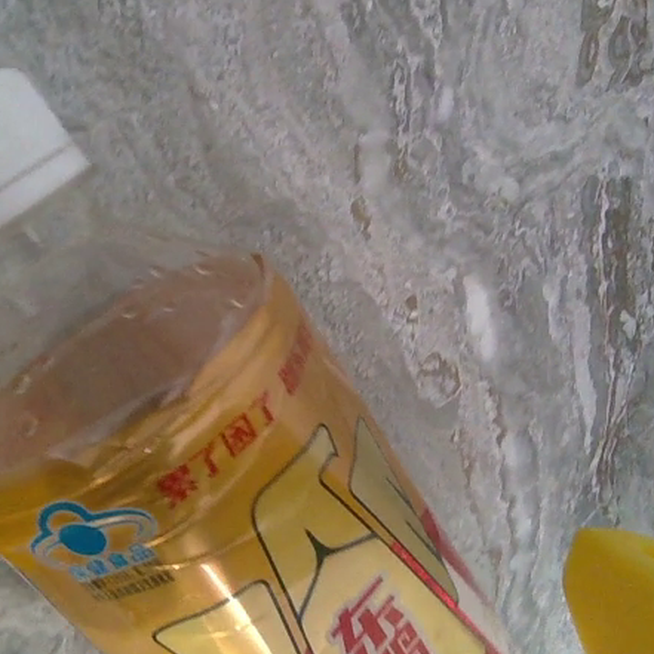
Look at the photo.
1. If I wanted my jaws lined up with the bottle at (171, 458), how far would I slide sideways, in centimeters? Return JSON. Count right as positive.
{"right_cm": -1.3}
